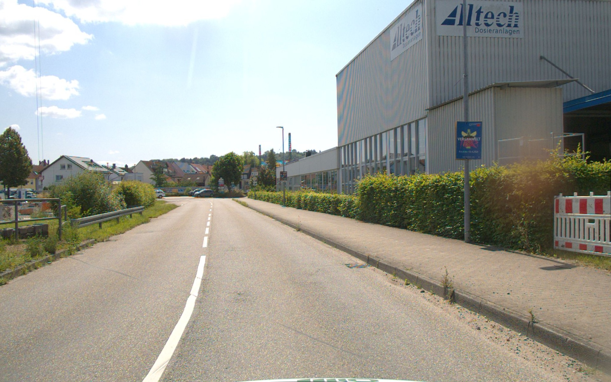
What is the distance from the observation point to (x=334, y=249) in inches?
532

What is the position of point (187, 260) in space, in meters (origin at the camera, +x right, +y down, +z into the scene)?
(-2.73, 1.53, 11.36)

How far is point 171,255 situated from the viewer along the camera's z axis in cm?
1260

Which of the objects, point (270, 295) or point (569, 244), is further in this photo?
point (569, 244)

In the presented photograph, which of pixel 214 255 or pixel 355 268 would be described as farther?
pixel 214 255

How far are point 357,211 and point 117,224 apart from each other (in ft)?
36.8

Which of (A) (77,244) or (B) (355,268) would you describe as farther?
(A) (77,244)

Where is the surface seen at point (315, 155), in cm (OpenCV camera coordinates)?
(43, -276, 4537)

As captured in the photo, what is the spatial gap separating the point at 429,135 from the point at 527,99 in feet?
17.2

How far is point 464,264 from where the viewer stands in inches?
361

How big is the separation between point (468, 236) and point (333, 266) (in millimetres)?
3766

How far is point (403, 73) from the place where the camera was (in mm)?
24688

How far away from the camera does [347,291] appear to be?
26.3ft

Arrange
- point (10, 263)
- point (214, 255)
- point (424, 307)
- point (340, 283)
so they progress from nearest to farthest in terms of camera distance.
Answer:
point (424, 307)
point (340, 283)
point (10, 263)
point (214, 255)

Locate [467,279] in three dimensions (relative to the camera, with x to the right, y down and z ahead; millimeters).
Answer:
(2377, 1320, 7757)

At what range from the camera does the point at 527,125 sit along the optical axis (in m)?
16.9

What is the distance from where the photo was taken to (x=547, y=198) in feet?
32.6

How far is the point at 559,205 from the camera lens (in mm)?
9852

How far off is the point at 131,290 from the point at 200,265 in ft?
8.01

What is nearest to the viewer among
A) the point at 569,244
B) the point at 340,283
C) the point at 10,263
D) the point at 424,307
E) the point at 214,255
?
the point at 424,307

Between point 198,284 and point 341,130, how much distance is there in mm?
29146

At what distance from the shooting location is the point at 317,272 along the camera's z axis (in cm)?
981

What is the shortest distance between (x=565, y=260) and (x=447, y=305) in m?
3.22
